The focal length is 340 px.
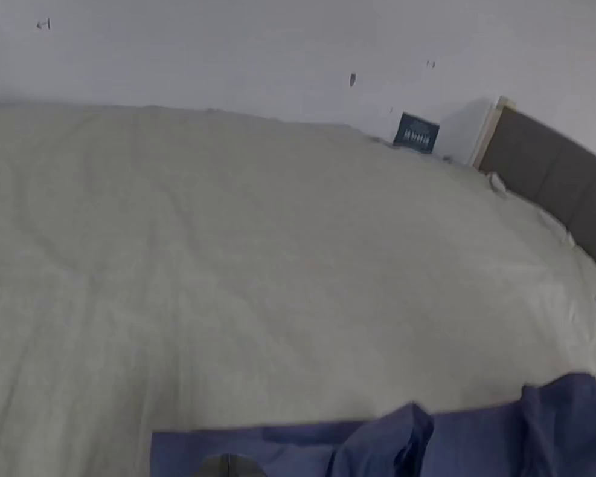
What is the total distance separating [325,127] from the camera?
1.031 metres

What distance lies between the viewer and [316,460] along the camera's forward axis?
0.171m

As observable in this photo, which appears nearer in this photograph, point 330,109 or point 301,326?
point 301,326

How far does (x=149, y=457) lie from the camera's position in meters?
0.152

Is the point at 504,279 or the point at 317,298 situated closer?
the point at 317,298

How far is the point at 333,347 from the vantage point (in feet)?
0.903

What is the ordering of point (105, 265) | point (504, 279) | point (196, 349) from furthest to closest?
point (504, 279), point (105, 265), point (196, 349)

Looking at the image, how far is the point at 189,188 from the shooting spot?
0.435 m

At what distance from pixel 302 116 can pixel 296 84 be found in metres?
0.109

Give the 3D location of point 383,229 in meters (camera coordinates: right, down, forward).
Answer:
(0.124, -0.016, 0.497)

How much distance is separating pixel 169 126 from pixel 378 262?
0.532 metres

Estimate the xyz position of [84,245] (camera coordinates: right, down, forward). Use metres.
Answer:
(-0.204, 0.000, 0.288)

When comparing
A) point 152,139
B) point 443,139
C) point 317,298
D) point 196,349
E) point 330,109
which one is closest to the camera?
point 196,349

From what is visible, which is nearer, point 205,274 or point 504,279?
point 205,274

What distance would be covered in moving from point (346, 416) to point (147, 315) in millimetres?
170

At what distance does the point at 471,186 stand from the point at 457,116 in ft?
1.481

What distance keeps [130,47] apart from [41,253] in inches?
34.26

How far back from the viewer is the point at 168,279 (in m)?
0.283

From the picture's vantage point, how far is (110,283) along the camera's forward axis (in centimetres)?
25.7

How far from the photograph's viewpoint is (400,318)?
1.108ft

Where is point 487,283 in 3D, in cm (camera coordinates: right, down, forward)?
(28.6, 5.4, 47.0)

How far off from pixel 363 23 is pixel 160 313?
111.1cm

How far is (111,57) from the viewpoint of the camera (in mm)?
850
